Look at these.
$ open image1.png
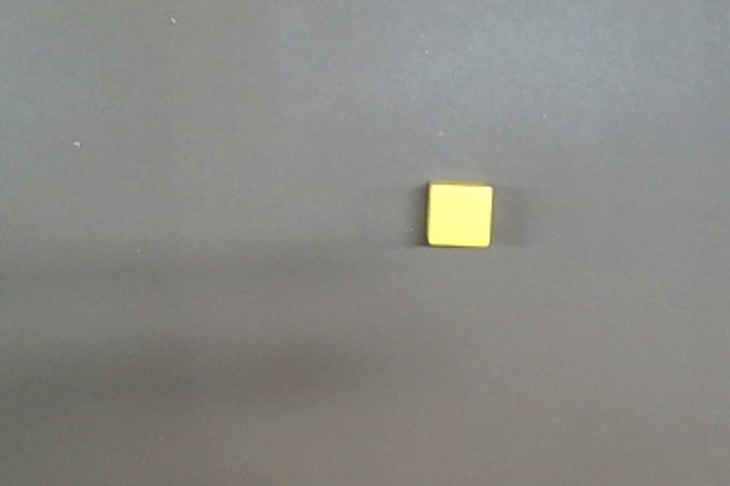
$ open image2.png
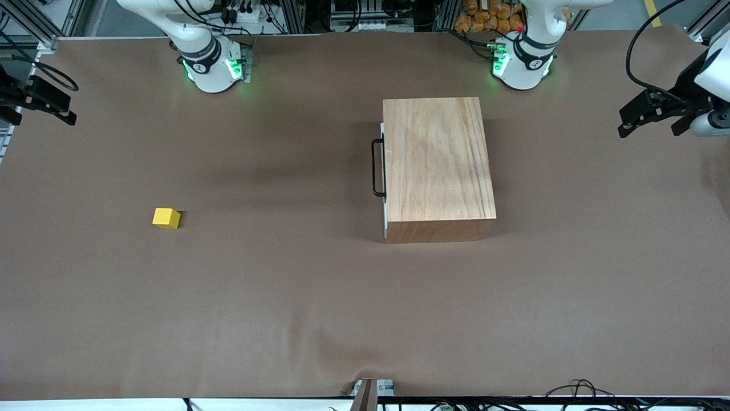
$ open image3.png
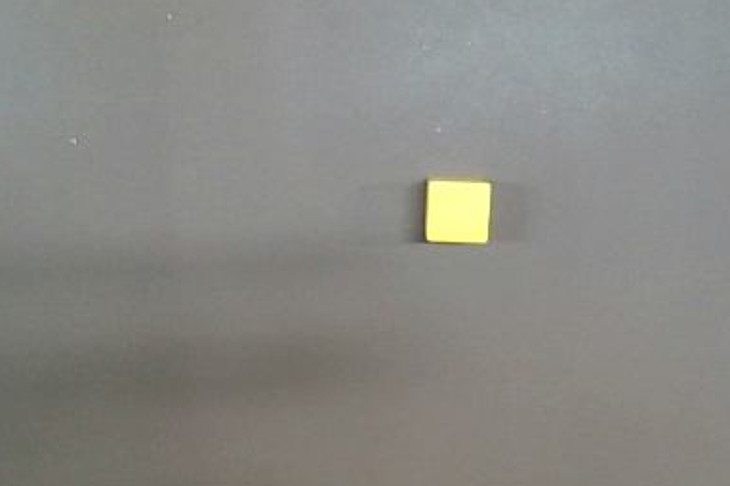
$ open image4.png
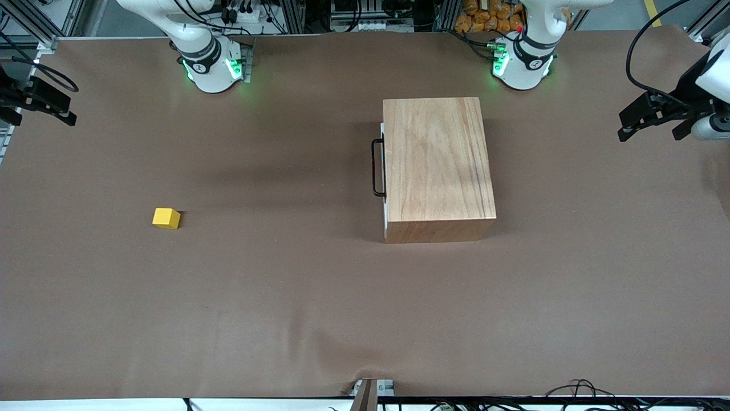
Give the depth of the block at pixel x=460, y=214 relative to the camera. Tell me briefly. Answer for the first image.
Relative to the camera, the block at pixel x=460, y=214 sits at a depth of 617 mm.

